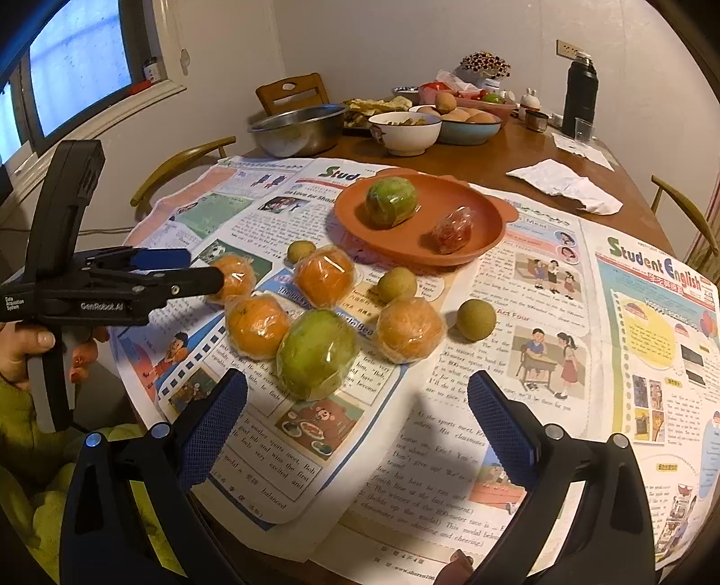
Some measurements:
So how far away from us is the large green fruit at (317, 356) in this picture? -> 13.1 centimeters
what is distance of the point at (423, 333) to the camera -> 14.2 centimeters
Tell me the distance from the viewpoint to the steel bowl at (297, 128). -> 36.3 centimeters
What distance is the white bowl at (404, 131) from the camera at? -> 33.1 centimeters
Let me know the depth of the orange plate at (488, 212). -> 22.5 centimeters
